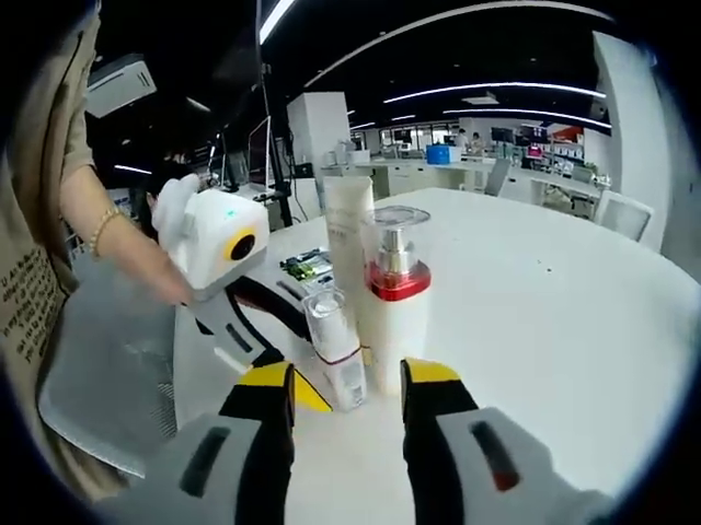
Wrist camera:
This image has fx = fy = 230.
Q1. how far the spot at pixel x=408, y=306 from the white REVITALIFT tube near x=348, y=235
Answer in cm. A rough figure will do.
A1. Around 7 centimetres, point to point.

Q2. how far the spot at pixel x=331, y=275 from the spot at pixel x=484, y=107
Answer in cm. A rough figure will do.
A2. Around 608 centimetres, point to point.

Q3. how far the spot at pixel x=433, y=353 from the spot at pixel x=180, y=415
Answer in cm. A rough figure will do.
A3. Around 30 centimetres, point to point.

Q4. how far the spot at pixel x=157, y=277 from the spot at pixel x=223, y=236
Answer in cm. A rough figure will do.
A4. Around 9 centimetres, point to point.

